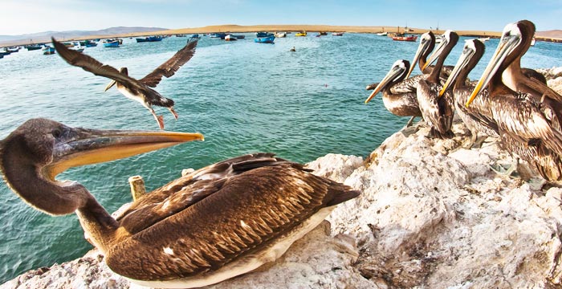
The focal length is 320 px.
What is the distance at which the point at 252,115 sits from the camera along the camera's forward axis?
1306 cm

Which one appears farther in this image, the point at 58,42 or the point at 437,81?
the point at 437,81

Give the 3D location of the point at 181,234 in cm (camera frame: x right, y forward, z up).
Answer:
(-75, 240, -67)

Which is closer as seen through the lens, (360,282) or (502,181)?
(360,282)

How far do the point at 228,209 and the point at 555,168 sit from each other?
3.89 meters

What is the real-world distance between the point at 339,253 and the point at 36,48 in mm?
75387

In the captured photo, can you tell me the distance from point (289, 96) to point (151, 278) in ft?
46.7

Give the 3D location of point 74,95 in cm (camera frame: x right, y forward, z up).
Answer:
(-1198, 1852, 286)

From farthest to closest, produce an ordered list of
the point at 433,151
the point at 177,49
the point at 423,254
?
the point at 177,49 > the point at 433,151 > the point at 423,254

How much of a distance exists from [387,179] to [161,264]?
9.23ft

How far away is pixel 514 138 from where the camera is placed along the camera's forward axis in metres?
4.38

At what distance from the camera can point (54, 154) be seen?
2.41m

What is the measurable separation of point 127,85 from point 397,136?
6567 mm

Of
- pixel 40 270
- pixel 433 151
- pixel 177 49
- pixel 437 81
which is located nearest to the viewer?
pixel 40 270

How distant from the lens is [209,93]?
694 inches

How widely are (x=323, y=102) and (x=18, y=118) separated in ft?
44.9

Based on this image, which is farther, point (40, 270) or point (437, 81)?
point (437, 81)

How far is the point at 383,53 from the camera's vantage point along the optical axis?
4125cm

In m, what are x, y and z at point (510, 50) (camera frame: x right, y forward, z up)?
(3.61, 5.03, 1.48)

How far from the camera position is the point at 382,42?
60625 mm

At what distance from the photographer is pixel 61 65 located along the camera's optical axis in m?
34.5

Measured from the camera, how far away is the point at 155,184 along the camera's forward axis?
7766 millimetres

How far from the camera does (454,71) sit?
256 inches
